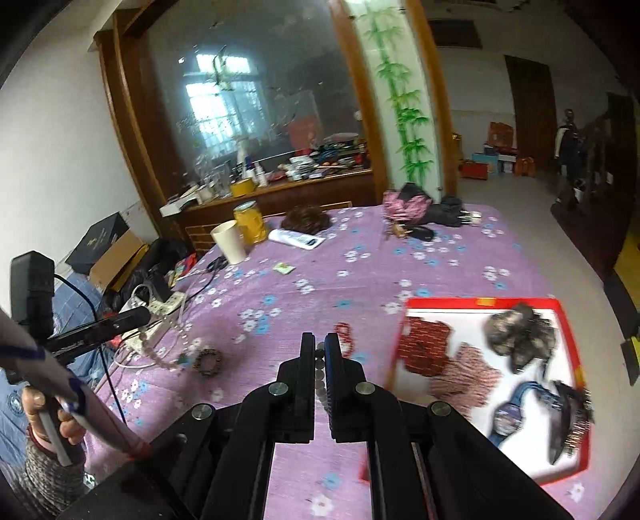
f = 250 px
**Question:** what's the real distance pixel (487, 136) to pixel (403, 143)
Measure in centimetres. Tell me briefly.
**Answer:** Close to 360.7 cm.

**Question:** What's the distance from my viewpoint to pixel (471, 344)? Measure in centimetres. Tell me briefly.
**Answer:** Looks like 27.1 cm.

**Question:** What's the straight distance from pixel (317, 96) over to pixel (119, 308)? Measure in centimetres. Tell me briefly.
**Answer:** Looks like 133.8 cm.

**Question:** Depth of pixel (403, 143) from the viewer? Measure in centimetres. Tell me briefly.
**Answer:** Close to 79.8 cm.

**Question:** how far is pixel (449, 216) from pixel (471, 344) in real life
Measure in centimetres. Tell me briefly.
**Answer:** Roughly 35.8 cm.

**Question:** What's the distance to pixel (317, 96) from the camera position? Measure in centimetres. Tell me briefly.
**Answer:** Looks like 77.1 cm.

